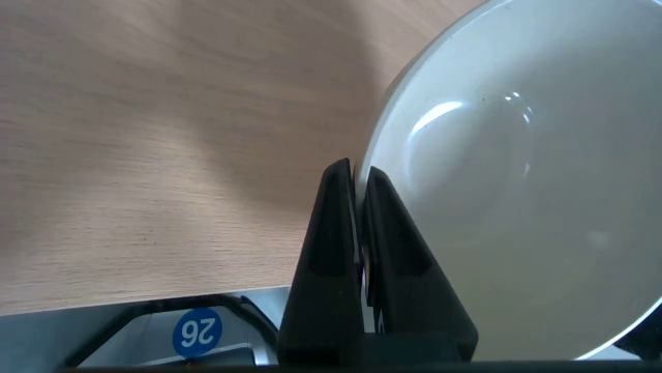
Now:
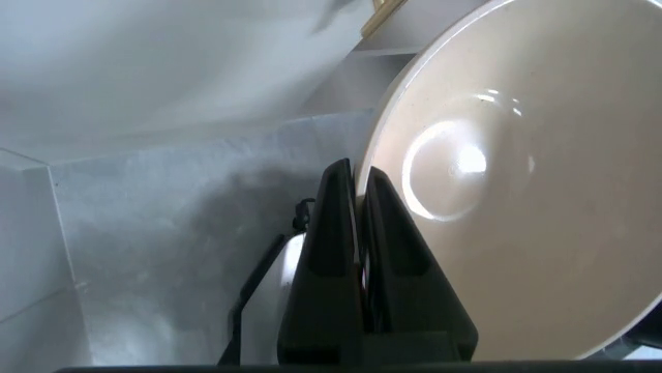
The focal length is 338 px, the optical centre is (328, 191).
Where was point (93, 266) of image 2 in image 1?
out of view
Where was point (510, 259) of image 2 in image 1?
out of view
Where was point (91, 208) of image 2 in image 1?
out of view
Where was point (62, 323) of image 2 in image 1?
out of view
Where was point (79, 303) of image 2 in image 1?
out of view
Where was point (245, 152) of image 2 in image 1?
hidden
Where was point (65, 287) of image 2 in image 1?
out of view
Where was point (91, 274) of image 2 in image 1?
out of view
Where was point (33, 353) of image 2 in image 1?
out of view
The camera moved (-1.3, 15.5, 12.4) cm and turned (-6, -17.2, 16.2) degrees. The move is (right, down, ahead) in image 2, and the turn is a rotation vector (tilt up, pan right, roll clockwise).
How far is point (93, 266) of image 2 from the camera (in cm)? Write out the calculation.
Match in image 1: out of view, so can't triangulate
Depth by eye ~ 65.7 cm
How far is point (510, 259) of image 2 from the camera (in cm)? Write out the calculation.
Match in image 1: out of view, so can't triangulate
Depth by eye ~ 16.7 cm
